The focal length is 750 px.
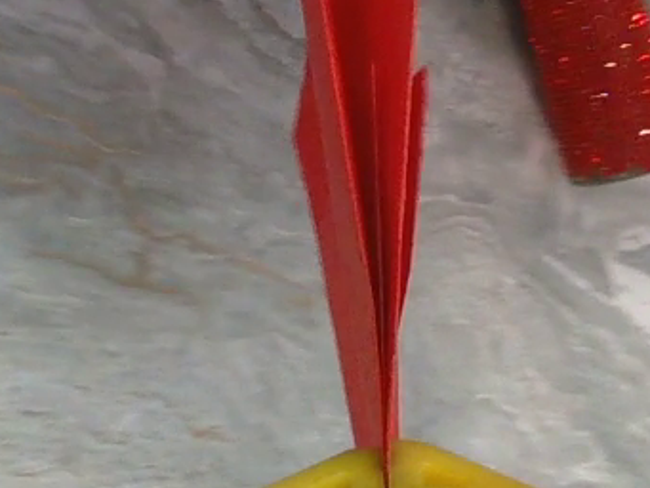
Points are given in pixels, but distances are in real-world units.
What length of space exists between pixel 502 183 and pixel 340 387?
0.091 metres

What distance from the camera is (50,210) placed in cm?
21.2

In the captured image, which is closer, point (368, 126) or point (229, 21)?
point (368, 126)

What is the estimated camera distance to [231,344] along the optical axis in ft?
0.757

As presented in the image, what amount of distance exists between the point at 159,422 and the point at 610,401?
0.167 meters

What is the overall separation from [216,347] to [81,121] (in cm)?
7.7

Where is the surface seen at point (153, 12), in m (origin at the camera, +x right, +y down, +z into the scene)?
(-0.050, -0.068, 0.219)

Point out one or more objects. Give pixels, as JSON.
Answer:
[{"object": "paper plane", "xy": [361, 88]}]

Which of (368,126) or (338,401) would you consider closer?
(368,126)

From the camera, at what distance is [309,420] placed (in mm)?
240

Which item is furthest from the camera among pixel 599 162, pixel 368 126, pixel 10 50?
pixel 599 162

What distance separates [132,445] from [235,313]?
4.7cm

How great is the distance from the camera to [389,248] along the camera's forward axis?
0.282 ft

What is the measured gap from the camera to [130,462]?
8.75 inches

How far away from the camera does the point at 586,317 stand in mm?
275

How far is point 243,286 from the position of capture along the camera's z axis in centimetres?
23.1

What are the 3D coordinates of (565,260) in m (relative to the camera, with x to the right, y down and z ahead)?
(0.089, 0.006, 0.271)

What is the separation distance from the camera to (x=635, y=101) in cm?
23.3
